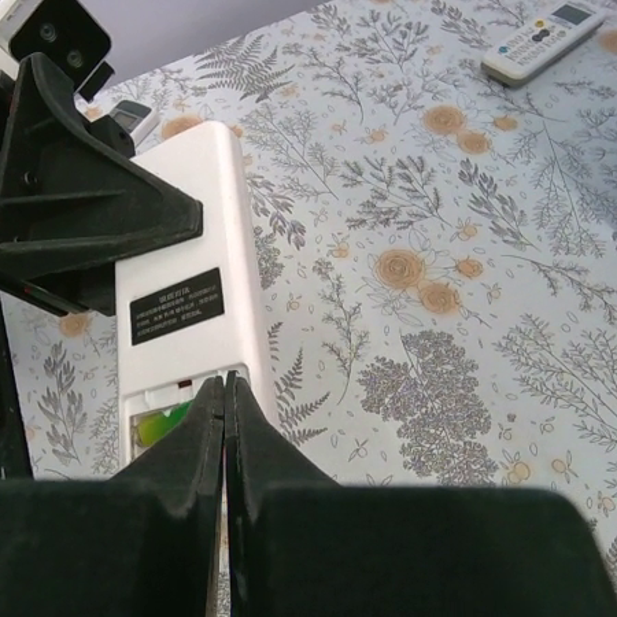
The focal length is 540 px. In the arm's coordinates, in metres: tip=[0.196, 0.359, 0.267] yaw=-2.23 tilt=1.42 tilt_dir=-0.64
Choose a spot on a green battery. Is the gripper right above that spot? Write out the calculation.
Green battery: at (152, 425)
Where the gripper would land: (291, 542)
Error right in the picture: about -0.027 m
Error up in the picture: about -0.001 m
Picture right, in the arm's axes = (cos(yaw), sin(yaw)) = (cos(-2.23), sin(-2.23)) = (-0.612, -0.790)
Picture up, in the arm's axes = (-sin(yaw), cos(yaw)) = (0.790, -0.612)
Move = error right * picture right + error up * picture up = -0.027 * (-0.612, -0.790) + (-0.001) * (0.790, -0.612) = (0.016, 0.022) m
New position = tip + move = (0.196, 0.359) + (0.016, 0.022) = (0.212, 0.381) m
Length of the move = sqrt(0.016^2 + 0.022^2) = 0.027 m
Lined up (within 0.02 m)? 0.027 >= 0.02, so no
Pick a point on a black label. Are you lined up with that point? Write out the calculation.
Black label: at (189, 302)
Where the gripper would land: (291, 542)
Error right in the picture: about -0.013 m
Error up in the picture: about 0.035 m
Picture right, in the arm's axes = (cos(yaw), sin(yaw)) = (cos(-2.23), sin(-2.23)) = (-0.612, -0.790)
Picture up, in the arm's axes = (-sin(yaw), cos(yaw)) = (0.790, -0.612)
Move = error right * picture right + error up * picture up = -0.013 * (-0.612, -0.790) + 0.035 * (0.790, -0.612) = (0.036, -0.011) m
New position = tip + move = (0.196, 0.359) + (0.036, -0.011) = (0.232, 0.348) m
Length of the move = sqrt(0.036^2 + (-0.011)^2) = 0.038 m
Lined up (within 0.02 m)? 0.038 >= 0.02, so no
